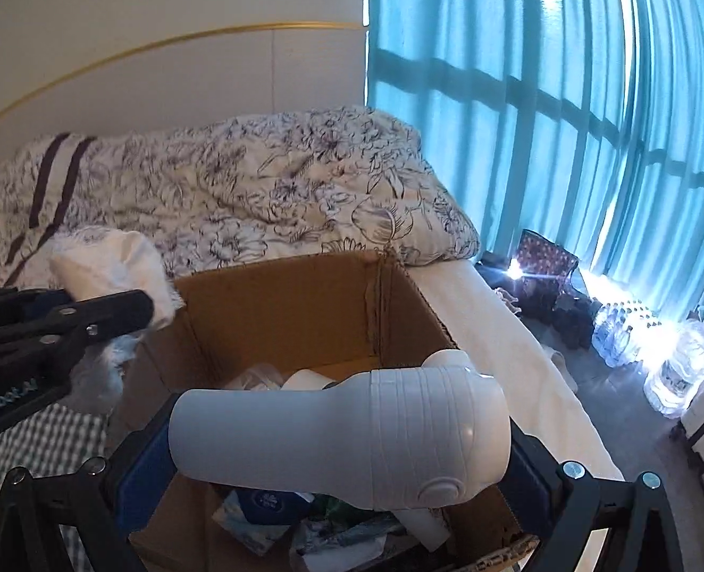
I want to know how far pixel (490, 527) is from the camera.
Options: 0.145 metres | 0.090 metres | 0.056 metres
0.145 metres
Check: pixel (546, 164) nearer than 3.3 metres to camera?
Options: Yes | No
Yes
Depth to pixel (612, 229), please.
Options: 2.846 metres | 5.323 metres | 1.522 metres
1.522 metres
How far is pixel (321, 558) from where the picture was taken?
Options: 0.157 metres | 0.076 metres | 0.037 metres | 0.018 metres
0.157 metres
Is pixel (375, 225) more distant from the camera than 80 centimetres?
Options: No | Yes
No
